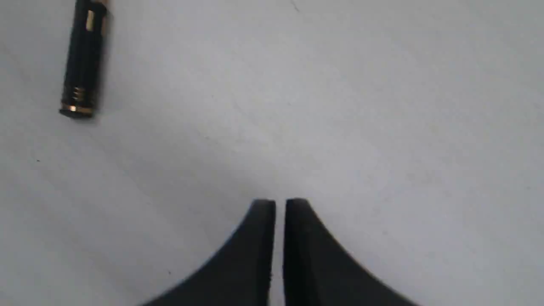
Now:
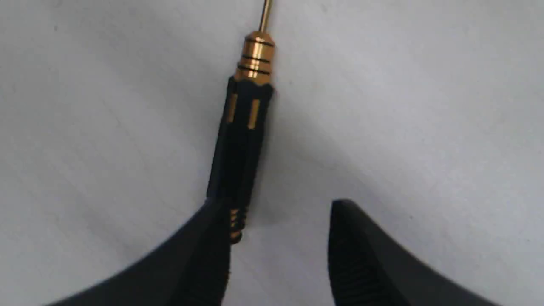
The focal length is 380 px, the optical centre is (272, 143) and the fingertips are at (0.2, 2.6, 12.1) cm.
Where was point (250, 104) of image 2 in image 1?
[87, 12]
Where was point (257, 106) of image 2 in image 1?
[92, 15]
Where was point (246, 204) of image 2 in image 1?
[92, 88]
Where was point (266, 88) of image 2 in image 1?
[99, 5]
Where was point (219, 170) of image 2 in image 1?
[74, 58]
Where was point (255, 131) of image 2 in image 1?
[92, 32]
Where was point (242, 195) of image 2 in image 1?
[88, 77]
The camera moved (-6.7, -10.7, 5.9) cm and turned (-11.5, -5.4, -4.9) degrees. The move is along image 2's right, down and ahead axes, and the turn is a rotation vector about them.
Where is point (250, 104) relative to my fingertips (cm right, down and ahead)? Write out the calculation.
Same point in image 1: (87, 12)
Lens distortion: small
Corrected for the turn = (87, 12) rotated by (11.5, 5.4, 4.9) degrees = (130, -89)
Parallax in y = -89 − 104 = -193 px
Pixels from centre = -89 − 143 = -232 px
Depth = (focal length × move down − pixels from centre × move ahead) ÷ parallax = (380 × (-10.7) − (-232) × 5.9) ÷ (-193) = (-4066 − (-1368.8)) ÷ (-193) = -2697.2 ÷ (-193) = 14.0 cm
Right of the camera = (x − centre x) × depth ÷ focal length = (250 − 272) × 14.0 ÷ 380 = -0.8 cm
Down from the camera = (y − centre y) × depth ÷ focal length = (104 − 143) × 14.0 ÷ 380 = -1.4 cm
Offset = (right, down, depth) − fingertips = (-0.8, -1.4, 14.0) − (0.2, 2.6, 12.1) = (-1.0, -4.0, 1.9) cm
Between the fingers? no
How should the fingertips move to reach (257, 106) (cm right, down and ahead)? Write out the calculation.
Same point in image 1: (92, 15)
Lens distortion: small
Corrected for the turn = (92, 15) rotated by (11.5, 5.4, 4.9) degrees = (135, -85)
Parallax in y = -85 − 106 = -191 px
Pixels from centre = -85 − 143 = -228 px
Depth = (focal length × move down − pixels from centre × move ahead) ÷ parallax = (380 × (-10.7) − (-228) × 5.9) ÷ (-191) = (-4066 − (-1345.2)) ÷ (-191) = -2720.8 ÷ (-191) = 14.2 cm
Right of the camera = (x − centre x) × depth ÷ focal length = (257 − 272) × 14.2 ÷ 380 = -0.6 cm
Down from the camera = (y − centre y) × depth ÷ focal length = (106 − 143) × 14.2 ÷ 380 = -1.4 cm
Offset = (right, down, depth) − fingertips = (-0.6, -1.4, 14.2) − (0.2, 2.6, 12.1) = (-0.8, -4.0, 2.1) cm
Between the fingers? no
